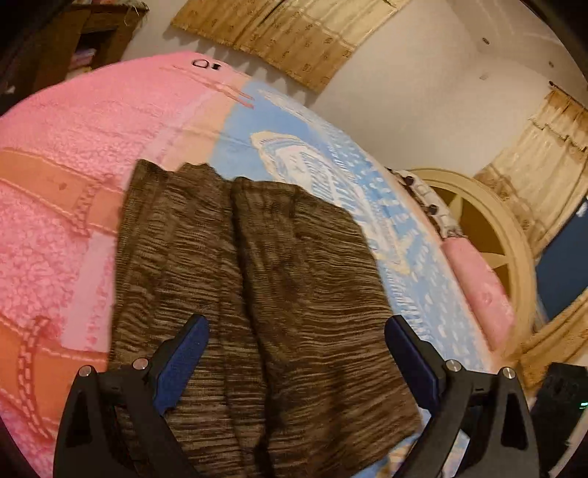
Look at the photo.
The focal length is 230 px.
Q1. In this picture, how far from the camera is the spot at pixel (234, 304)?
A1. 0.121 m

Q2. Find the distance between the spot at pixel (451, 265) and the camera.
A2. 0.803 m

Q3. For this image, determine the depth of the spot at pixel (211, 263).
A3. 0.131 m

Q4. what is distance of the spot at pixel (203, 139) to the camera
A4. 0.230 m

